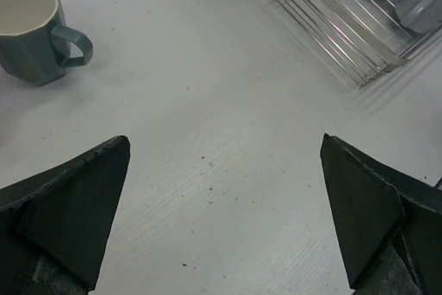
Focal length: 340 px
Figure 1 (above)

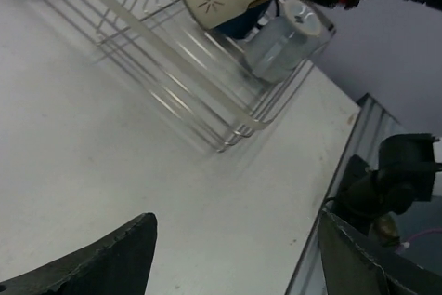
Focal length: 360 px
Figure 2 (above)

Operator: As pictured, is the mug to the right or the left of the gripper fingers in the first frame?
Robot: left
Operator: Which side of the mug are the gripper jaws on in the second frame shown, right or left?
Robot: left
